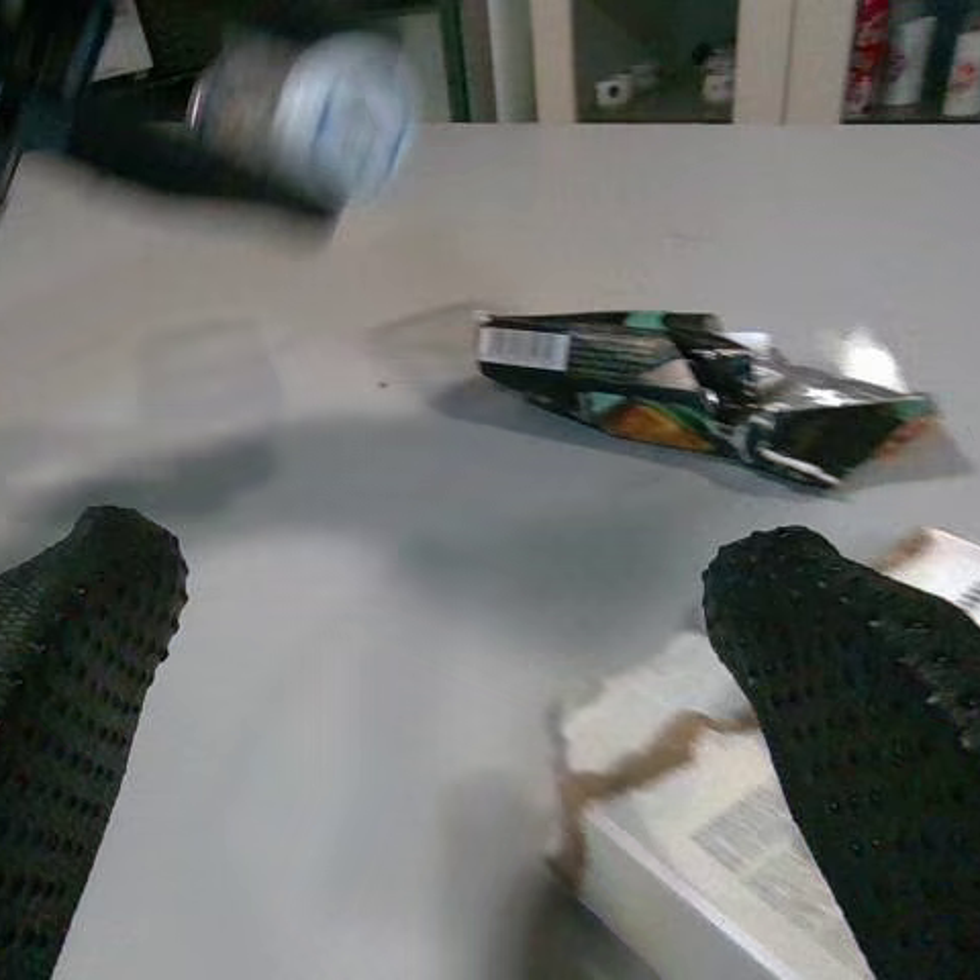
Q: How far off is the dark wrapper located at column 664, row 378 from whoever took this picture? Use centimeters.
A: About 23.1 cm.
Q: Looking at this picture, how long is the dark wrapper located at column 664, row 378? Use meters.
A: close to 0.124 m
